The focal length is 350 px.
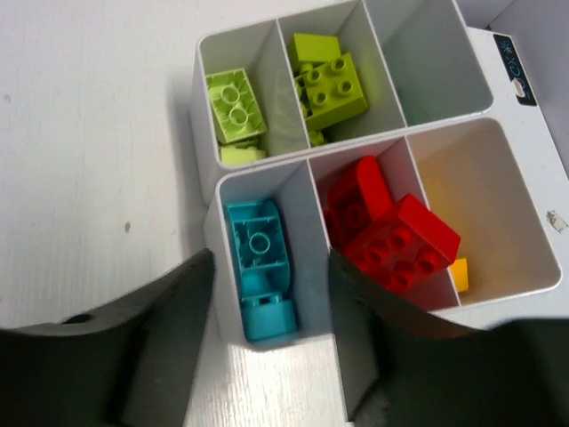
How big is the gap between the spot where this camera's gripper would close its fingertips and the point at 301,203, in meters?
0.059

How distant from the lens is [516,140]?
40.9 centimetres

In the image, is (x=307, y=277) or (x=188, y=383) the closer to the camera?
(x=188, y=383)

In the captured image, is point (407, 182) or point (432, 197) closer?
point (407, 182)

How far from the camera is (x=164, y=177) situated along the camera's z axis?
25.5cm

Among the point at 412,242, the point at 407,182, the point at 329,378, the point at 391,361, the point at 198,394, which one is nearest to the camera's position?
the point at 391,361

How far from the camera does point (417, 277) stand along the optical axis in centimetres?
15.6

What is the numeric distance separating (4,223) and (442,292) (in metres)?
0.257

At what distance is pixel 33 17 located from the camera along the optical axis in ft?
0.850

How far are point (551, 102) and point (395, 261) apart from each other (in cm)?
43.3

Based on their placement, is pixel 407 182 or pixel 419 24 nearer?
pixel 407 182

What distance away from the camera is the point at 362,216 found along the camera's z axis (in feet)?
0.630

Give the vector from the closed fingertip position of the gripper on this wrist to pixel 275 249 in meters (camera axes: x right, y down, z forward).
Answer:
(0.000, 0.003, 0.071)

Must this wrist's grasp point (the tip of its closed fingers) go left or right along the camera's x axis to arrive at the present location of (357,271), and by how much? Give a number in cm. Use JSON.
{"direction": "right", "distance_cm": 3.1}

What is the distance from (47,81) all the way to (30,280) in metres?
0.143

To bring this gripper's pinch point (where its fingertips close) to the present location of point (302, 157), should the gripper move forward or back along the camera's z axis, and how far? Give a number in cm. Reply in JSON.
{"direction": "forward", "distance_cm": 4.1}

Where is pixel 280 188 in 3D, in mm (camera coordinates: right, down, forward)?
(-3, -20, 224)

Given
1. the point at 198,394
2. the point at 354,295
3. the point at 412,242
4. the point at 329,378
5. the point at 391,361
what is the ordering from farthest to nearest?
the point at 329,378 → the point at 198,394 → the point at 412,242 → the point at 354,295 → the point at 391,361

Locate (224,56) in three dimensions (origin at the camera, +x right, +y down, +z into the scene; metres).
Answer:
(-0.041, -0.109, 0.234)

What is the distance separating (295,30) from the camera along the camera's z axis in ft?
0.735

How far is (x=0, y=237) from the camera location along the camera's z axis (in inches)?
8.25

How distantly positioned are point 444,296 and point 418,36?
17.4cm

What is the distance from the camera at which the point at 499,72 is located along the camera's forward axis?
0.440m

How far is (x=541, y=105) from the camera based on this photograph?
1.458 ft

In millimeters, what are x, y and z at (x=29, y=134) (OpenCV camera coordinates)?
(-173, -57, 233)

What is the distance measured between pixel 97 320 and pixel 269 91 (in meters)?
0.195

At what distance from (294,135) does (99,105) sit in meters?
0.155
